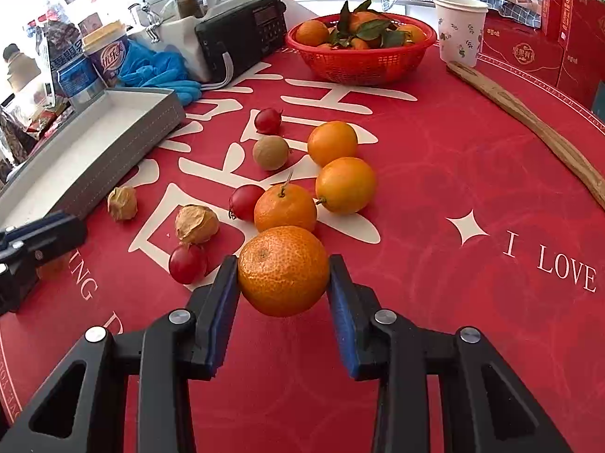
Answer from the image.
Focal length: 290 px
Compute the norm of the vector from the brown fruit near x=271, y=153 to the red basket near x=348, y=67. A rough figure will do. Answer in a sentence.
Going straight from the brown fruit near x=271, y=153 to the red basket near x=348, y=67 covers 122 millimeters.
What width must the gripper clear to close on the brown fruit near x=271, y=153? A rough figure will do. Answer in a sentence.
The real width of the brown fruit near x=271, y=153 is roughly 25 millimeters.
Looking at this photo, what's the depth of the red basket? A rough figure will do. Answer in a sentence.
The camera is separated from the red basket by 246 millimeters.
